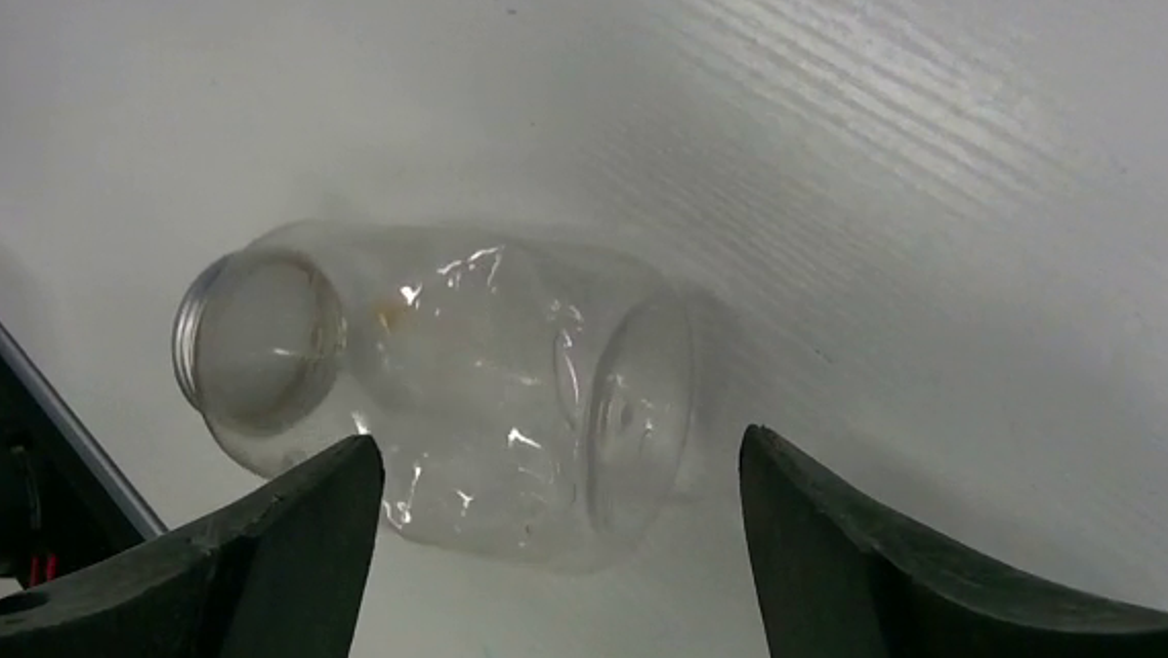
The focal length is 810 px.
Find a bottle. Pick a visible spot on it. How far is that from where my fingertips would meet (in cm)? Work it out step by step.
Where the fingertips would meet: at (559, 447), depth ≈ 14.9 cm
Bottle: at (451, 398), depth ≈ 24.6 cm
Ahead = object depth - fingertip depth = 24.6 - 14.9 = 9.7 cm
Right of the fingertips ≈ -3.6 cm
Down from the fingertips ≈ -0.2 cm
Straight-line distance = sqrt(ahead^2 + right^2 + down^2) = sqrt(9.7^2 + (-3.6)^2 + (-0.2)^2) = 10.3 cm
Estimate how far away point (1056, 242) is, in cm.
16.8
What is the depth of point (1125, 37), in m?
0.16
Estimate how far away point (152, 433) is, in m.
0.32
